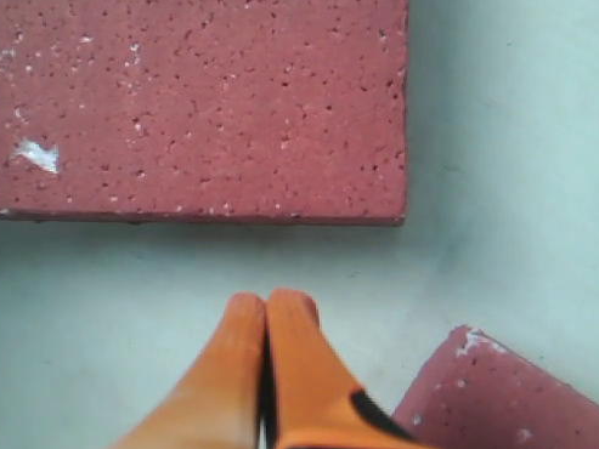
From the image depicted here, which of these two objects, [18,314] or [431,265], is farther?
[18,314]

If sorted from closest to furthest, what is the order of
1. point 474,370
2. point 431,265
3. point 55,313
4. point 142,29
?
1. point 474,370
2. point 142,29
3. point 431,265
4. point 55,313

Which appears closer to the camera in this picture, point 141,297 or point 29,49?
point 29,49

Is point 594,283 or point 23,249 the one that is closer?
point 594,283

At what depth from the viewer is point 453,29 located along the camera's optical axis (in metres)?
0.226

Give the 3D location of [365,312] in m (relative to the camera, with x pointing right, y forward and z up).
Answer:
(0.024, 0.225, -0.032)

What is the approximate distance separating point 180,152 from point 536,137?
0.127m

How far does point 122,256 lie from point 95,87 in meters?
0.075

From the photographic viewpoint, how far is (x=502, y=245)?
0.717 ft

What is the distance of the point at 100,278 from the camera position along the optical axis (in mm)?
244

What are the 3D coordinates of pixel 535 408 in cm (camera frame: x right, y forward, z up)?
(6.2, 16.6, -4.8)

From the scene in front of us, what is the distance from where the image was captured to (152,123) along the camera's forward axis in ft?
0.630

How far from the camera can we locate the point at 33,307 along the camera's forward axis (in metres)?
0.248

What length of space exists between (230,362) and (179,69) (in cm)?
12.9

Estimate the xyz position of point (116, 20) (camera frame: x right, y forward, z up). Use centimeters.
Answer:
(-6.2, 19.7, 7.0)

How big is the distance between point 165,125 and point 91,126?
0.026m

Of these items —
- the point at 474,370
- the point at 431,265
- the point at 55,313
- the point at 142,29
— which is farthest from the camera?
the point at 55,313

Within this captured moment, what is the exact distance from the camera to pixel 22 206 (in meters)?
0.197

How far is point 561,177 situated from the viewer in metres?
0.217

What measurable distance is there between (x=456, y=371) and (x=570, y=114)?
0.107 meters

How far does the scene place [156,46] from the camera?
19.4 cm

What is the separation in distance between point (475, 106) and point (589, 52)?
0.141ft

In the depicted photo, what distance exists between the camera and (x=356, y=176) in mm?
181
